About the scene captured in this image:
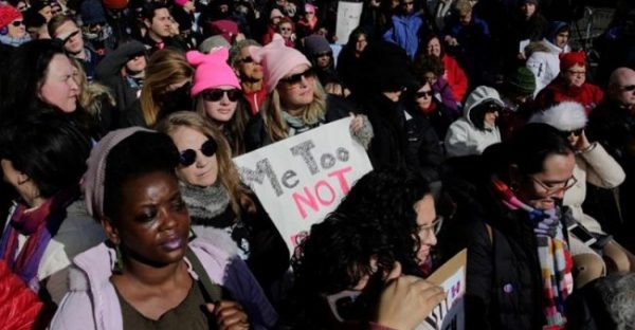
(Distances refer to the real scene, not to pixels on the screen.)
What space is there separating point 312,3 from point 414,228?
1038cm

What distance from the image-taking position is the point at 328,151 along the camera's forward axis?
3775mm

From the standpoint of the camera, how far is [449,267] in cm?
274

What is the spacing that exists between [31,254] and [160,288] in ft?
2.50

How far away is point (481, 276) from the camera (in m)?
3.09

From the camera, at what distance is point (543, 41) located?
888 centimetres

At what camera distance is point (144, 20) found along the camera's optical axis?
785 cm

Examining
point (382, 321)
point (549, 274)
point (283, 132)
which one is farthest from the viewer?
point (283, 132)

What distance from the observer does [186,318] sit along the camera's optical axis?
2.30 metres

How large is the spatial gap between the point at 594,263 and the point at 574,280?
15cm

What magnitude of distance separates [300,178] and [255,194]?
0.88ft

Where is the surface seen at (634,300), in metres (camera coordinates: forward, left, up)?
(2.53, -1.13, -0.48)

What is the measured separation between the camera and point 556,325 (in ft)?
10.8

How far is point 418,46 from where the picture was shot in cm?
925

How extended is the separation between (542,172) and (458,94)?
4.91 m

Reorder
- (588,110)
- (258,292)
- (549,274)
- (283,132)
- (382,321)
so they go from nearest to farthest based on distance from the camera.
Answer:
(382,321) → (258,292) → (549,274) → (283,132) → (588,110)

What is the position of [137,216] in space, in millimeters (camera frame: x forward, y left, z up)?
(2217, 565, -161)

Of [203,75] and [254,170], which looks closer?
[254,170]

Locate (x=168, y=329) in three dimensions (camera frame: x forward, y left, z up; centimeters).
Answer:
(223, 47, -52)

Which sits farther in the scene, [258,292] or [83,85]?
[83,85]

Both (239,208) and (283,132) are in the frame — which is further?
(283,132)

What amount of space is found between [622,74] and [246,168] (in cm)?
375

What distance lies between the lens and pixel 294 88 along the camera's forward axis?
159 inches
